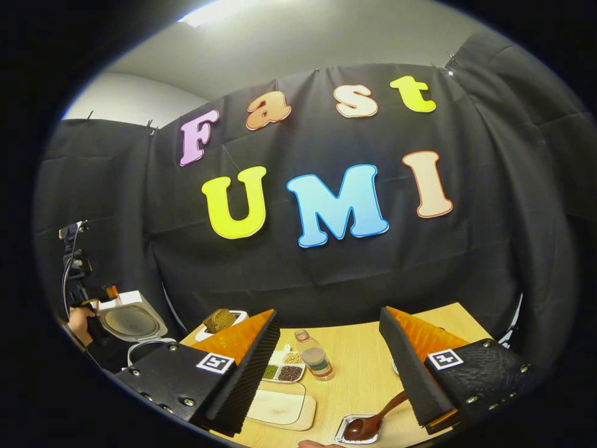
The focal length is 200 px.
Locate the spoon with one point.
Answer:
[374, 422]

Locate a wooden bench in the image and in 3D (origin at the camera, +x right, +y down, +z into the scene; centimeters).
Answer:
[357, 364], at (14.1, 43.4, 40.4)

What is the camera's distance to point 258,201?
2.586ft

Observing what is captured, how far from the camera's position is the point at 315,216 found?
0.746m

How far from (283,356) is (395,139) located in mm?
974

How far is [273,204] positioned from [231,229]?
21.6cm

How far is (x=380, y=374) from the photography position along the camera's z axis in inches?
13.07

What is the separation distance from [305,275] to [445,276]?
1.838 ft

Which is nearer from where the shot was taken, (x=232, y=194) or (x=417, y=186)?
(x=417, y=186)

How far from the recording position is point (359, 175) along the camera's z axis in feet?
2.330

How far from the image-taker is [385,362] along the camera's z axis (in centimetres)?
37.4

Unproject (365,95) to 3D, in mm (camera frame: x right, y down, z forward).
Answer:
(274, -669, 703)

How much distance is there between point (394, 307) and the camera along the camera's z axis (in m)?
0.660

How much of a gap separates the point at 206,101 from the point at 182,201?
2.122 meters

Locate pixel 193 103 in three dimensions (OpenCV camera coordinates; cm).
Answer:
(-142.9, -172.3, 186.9)

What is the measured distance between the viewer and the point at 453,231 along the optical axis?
23.81 inches

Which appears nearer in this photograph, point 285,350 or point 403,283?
point 285,350

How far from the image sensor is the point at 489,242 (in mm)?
541
